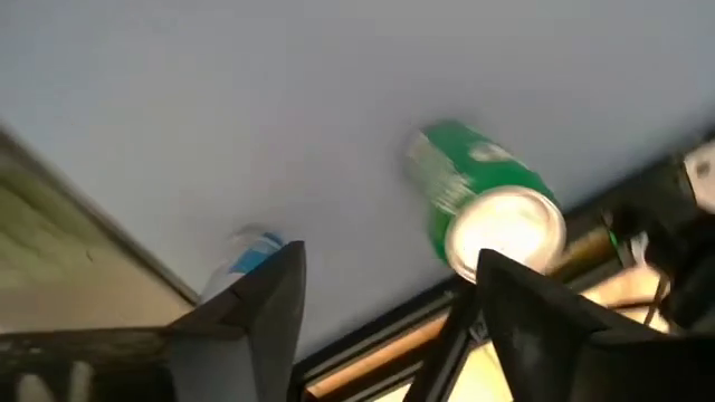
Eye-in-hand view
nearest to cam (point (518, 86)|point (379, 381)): point (518, 86)
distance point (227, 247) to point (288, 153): 91 mm
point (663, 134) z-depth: 254 mm
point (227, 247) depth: 282 mm
